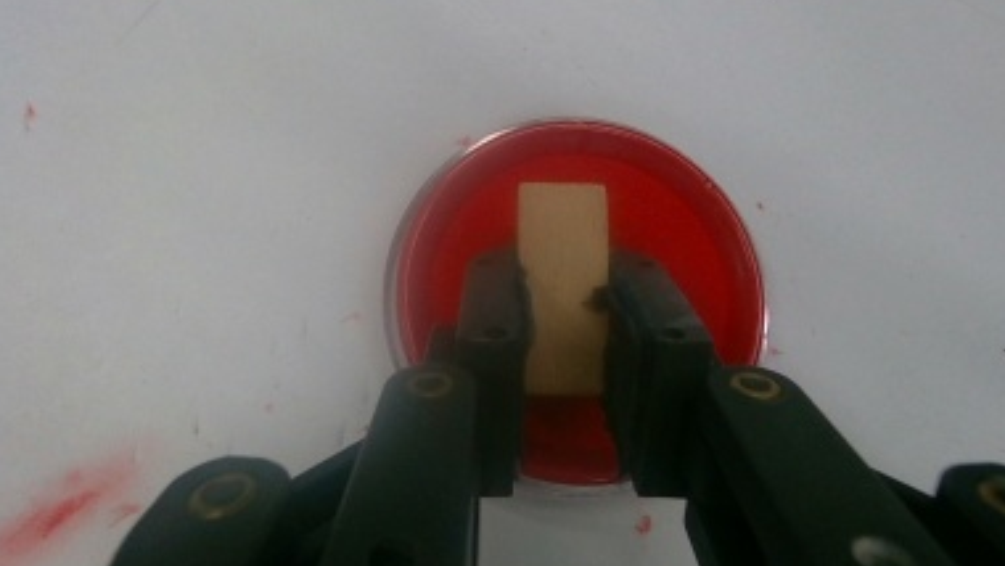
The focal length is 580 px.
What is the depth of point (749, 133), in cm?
14.6
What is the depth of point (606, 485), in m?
0.109
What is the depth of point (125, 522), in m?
0.115
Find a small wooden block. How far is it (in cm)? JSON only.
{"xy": [562, 281], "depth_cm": 9.4}
